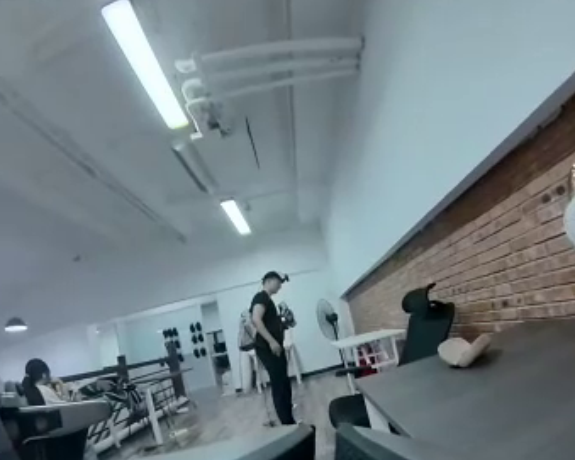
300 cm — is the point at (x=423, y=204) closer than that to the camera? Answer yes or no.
Yes
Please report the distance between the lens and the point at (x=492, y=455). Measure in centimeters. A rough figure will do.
It's 16 cm away.
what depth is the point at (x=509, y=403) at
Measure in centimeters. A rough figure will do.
The depth is 26 cm.
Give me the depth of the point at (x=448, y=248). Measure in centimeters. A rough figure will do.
The point at (x=448, y=248) sits about 138 cm away.
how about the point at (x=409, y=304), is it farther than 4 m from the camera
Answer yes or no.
No
